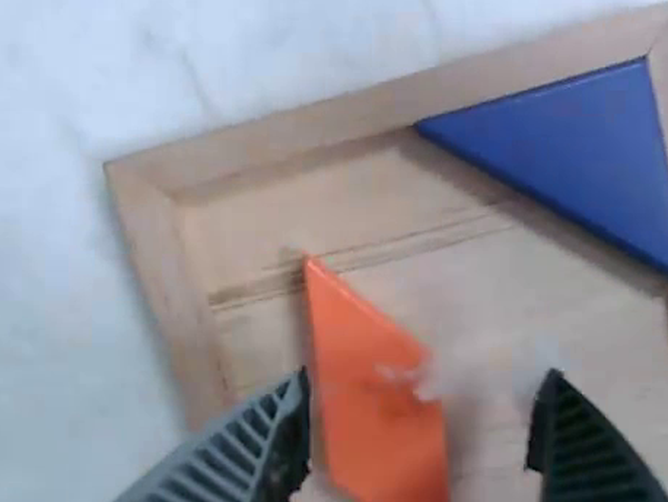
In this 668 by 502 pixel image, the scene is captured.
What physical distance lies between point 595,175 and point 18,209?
0.389 feet

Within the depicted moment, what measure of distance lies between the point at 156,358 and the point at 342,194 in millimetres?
53

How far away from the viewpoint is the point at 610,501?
9.0cm

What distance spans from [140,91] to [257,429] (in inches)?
2.88

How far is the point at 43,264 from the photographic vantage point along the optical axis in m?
0.140

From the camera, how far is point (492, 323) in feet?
0.461

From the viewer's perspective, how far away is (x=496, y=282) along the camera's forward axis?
0.458 feet

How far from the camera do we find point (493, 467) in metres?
0.144

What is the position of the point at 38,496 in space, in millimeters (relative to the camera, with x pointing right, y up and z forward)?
(-65, -54, 145)

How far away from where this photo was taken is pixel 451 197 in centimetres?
13.8

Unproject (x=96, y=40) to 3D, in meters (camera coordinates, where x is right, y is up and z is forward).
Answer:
(-0.048, 0.042, 0.136)

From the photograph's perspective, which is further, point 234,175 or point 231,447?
point 234,175

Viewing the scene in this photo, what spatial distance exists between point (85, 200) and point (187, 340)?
3.7cm

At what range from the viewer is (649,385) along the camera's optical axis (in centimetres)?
14.2

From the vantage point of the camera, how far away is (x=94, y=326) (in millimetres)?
142

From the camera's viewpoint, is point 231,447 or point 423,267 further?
point 423,267

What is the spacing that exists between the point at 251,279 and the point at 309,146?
0.099 ft

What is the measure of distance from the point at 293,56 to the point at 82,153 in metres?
0.048

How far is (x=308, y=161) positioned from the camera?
138 millimetres

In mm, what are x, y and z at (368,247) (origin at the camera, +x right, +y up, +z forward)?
(7, 1, 138)
